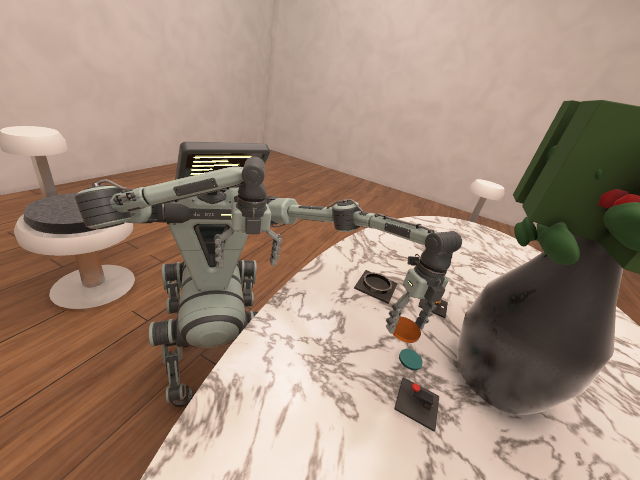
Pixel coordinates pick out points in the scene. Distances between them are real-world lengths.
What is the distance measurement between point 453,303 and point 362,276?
0.370 m

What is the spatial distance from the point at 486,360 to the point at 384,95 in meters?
4.613

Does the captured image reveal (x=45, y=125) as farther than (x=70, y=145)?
No

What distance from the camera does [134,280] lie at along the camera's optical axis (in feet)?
6.417

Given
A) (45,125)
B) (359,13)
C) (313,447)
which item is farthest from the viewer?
(359,13)

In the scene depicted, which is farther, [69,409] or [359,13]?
[359,13]

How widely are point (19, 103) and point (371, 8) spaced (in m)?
4.325

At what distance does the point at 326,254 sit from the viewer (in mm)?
1273

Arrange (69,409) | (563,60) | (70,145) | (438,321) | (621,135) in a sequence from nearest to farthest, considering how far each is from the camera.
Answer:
(621,135), (438,321), (69,409), (70,145), (563,60)

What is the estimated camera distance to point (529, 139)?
3.918 m

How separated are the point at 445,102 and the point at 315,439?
184.75 inches

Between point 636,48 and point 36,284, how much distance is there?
6017 mm

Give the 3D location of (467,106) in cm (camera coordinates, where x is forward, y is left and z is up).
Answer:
(408.4, -210.2, 190.2)

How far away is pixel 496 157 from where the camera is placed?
13.651 feet

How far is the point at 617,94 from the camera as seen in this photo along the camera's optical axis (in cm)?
340.0

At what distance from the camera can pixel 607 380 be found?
921 mm

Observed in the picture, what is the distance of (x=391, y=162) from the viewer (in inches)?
190.44

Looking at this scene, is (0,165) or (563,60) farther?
(563,60)

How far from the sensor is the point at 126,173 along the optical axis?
138.40 inches

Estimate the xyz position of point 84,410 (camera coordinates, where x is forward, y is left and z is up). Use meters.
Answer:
(1.261, 1.037, -0.751)

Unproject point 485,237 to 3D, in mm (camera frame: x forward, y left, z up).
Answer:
(1775, -1025, 15)

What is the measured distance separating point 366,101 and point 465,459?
15.988 ft

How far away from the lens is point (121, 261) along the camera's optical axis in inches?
84.01
